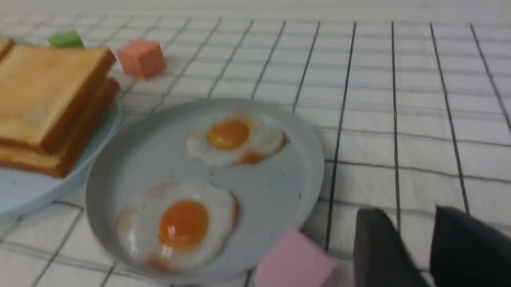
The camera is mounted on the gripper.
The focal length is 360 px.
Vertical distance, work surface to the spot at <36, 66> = 0.057 m
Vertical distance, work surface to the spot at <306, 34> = 0.000 m
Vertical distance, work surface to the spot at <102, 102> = 0.025 m
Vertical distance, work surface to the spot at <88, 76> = 0.056 m
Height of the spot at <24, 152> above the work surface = 0.018 m
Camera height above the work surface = 0.218 m
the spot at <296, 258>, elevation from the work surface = 0.034 m
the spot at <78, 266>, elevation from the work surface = 0.000 m
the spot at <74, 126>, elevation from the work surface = 0.028 m
